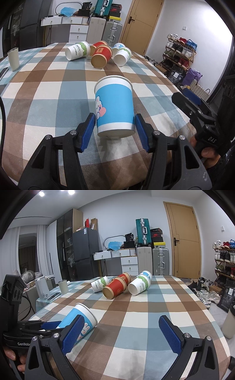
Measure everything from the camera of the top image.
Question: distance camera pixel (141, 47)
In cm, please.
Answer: It's roughly 242.2 cm from the lens.

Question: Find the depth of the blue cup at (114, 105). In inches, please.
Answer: That's 4.5 in.

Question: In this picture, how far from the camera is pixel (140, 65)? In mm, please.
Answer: The camera is 454 mm from pixel (140, 65).

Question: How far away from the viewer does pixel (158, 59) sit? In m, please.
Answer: 2.164 m or so.

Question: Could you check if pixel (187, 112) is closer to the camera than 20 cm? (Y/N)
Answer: Y

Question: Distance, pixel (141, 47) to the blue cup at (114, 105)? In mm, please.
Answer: 2792 mm or so.

